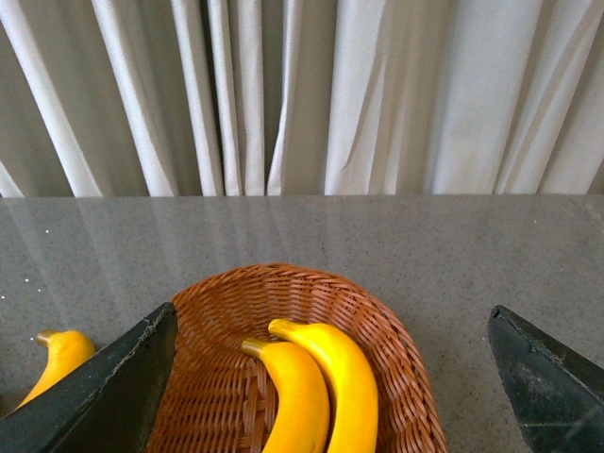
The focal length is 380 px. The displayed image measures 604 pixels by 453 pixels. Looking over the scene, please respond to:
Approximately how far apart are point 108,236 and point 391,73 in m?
0.46

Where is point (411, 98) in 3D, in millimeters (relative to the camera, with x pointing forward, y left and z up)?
(538, -158, 190)

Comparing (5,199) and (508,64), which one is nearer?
(508,64)

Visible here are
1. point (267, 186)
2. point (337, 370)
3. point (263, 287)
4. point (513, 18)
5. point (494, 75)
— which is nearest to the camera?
point (337, 370)

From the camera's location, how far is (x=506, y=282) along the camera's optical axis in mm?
444

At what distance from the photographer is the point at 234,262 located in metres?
0.49

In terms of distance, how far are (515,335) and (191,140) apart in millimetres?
596

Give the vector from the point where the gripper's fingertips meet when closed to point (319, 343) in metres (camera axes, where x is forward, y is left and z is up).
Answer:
(0.213, -0.007, -0.071)

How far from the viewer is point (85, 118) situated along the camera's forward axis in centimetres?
58.5

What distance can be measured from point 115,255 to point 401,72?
1.516 ft

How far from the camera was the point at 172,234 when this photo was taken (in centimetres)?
54.6

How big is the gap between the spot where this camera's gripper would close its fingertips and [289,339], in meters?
0.24

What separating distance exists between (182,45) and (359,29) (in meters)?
0.23

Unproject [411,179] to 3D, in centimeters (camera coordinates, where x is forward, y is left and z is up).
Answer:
(62.8, -18.2, 8.6)

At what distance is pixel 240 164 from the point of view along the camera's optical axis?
605 mm

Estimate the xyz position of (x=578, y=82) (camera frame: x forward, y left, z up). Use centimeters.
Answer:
(51.9, -38.6, 20.7)

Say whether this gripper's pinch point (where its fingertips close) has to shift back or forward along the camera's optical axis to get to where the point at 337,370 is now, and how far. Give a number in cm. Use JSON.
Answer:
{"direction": "forward", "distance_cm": 18.8}

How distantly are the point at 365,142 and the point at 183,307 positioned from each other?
14.30 inches

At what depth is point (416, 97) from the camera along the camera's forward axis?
1.777ft

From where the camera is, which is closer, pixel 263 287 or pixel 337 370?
pixel 337 370

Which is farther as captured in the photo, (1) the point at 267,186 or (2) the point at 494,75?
(1) the point at 267,186

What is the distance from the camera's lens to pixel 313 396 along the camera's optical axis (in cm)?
27.0

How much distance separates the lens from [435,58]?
517 mm

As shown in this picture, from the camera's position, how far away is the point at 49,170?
2.117 feet

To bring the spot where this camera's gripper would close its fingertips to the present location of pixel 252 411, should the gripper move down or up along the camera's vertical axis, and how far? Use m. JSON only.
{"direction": "down", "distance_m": 0.121}

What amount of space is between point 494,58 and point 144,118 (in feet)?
1.63

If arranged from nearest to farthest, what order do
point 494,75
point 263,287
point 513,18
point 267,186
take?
point 263,287
point 513,18
point 494,75
point 267,186
